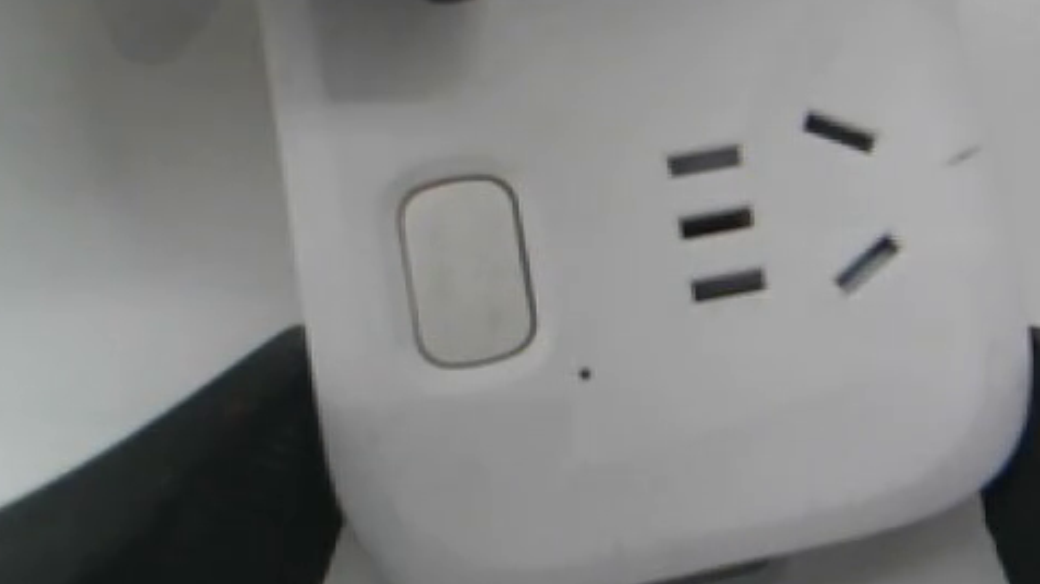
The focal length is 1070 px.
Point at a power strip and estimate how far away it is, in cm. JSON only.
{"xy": [655, 269], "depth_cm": 10.3}
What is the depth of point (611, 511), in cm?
9.9
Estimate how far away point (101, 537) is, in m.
0.074
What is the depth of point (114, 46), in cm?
13.6
